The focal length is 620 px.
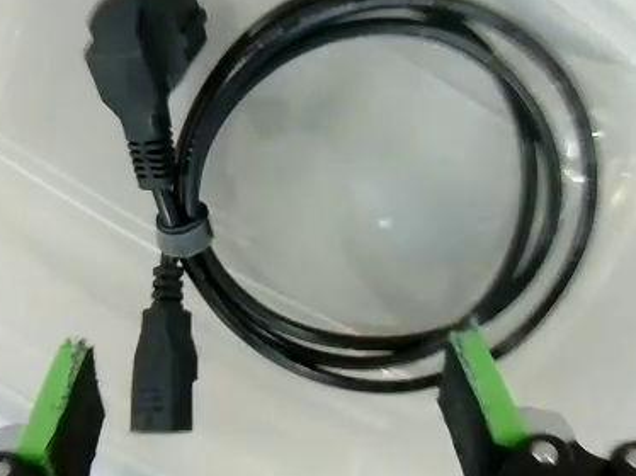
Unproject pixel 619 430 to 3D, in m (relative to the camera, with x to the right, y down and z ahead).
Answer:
(0.162, 0.105, 0.293)

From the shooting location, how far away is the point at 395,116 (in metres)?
0.231

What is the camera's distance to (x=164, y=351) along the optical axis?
0.675 feet

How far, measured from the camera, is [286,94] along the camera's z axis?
0.230 m

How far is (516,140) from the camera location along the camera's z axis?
0.230 meters

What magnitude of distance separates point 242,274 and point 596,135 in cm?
15.6

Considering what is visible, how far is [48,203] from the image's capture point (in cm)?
24.9

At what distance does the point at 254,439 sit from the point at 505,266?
5.98 inches

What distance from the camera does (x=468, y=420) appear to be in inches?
4.80

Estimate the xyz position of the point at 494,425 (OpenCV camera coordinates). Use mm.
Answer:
(33, 35, 109)

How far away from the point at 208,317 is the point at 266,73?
0.367 ft

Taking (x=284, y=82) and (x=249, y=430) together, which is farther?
(x=249, y=430)

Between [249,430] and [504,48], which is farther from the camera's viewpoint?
[249,430]

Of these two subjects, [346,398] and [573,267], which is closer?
[573,267]

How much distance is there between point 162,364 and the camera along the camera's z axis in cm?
20.4

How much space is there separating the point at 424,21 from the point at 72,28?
136mm

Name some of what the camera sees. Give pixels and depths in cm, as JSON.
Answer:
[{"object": "bin", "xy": [45, 232], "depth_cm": 25.1}]

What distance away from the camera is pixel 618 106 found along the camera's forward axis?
22.3 centimetres
